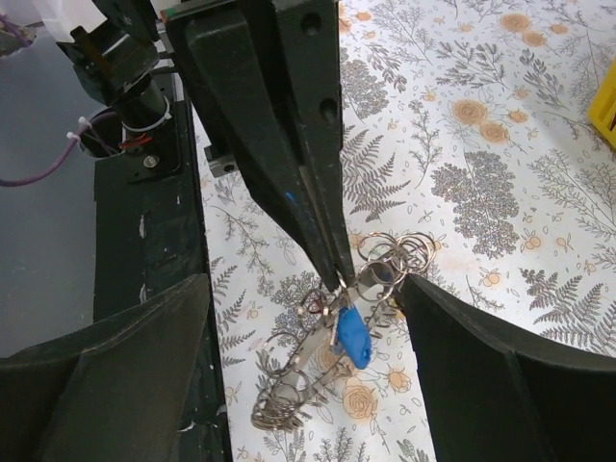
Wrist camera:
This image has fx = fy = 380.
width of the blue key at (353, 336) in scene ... 1.4 cm
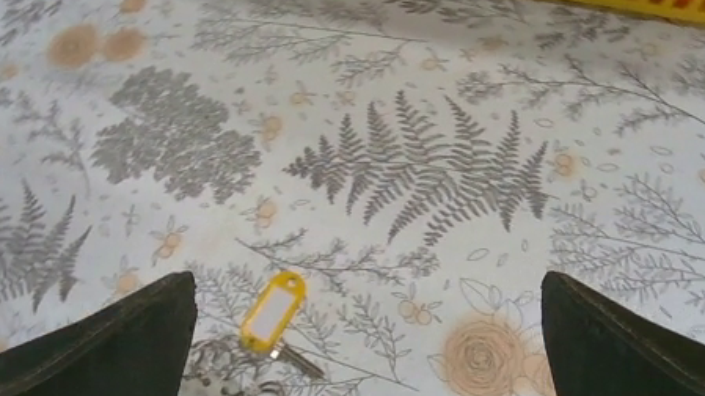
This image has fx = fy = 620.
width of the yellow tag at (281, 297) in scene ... 2.3 cm
